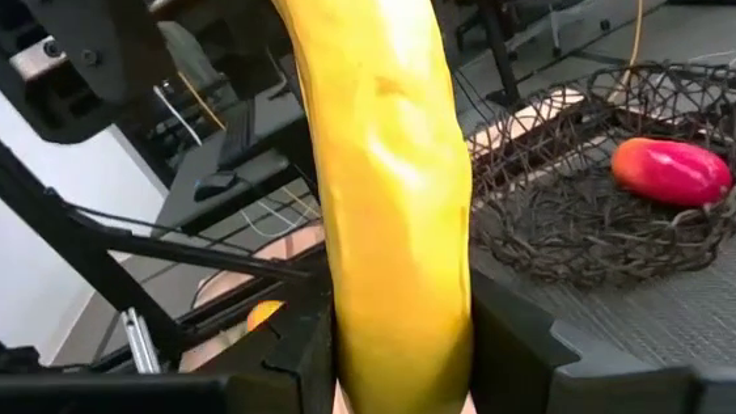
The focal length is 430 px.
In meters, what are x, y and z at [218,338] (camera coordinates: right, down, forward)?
(-0.223, 0.196, 0.624)

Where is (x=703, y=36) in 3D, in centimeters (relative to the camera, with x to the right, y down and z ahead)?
(186.7, -95.0, 237.5)

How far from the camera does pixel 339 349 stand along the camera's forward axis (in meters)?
0.09

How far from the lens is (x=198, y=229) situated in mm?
940

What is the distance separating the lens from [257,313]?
1.808ft

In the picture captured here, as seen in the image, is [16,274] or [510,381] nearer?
[510,381]

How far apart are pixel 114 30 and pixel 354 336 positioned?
0.13 meters

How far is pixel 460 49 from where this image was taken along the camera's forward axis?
3662 millimetres

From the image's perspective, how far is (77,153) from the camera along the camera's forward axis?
9.599 feet

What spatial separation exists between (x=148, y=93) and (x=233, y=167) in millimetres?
917

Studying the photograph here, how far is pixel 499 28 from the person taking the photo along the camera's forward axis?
8.085 ft

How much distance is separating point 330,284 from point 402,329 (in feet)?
0.06

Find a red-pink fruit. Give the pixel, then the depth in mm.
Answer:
(669,170), 418 mm

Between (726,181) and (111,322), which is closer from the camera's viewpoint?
(726,181)

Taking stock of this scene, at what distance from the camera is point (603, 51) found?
280.8 centimetres

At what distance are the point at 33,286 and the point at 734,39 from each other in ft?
14.14

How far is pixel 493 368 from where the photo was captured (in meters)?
0.08

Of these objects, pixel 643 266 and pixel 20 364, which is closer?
pixel 643 266
